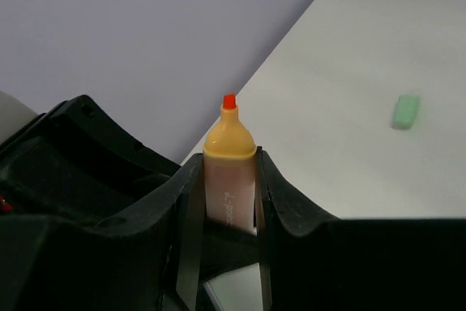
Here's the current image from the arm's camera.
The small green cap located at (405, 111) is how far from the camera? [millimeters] Approximately 396 millimeters.
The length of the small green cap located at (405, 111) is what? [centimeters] Approximately 4.7 centimeters.
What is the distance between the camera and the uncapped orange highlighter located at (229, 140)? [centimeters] Approximately 13.4 centimeters.
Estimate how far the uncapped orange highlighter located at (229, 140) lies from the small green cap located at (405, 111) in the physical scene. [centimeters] Approximately 33.5 centimeters.
